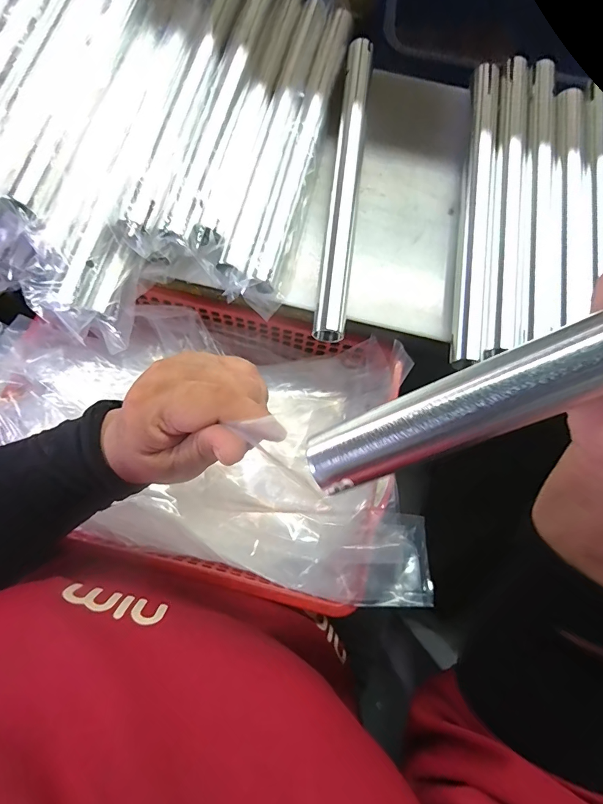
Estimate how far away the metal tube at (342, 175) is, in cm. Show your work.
Edges: (364, 38), (327, 343)
True size ~ 30.4 cm
Size in the image = sqrt((364 - 327)**2 + (343 - 38)**2) = 307 px
Focal length ~ 390 px
Depth = focal length * true size / size in the image = 390 * 30.4 / 307 = 38.6 cm
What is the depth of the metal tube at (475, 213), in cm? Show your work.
Edges: (485, 64), (465, 360)
True size ~ 29.2 cm
Size in the image = sqrt((485 - 465)**2 + (360 - 64)**2) = 297 px
Depth = focal length * true size / size in the image = 390 * 29.2 / 297 = 38.3 cm
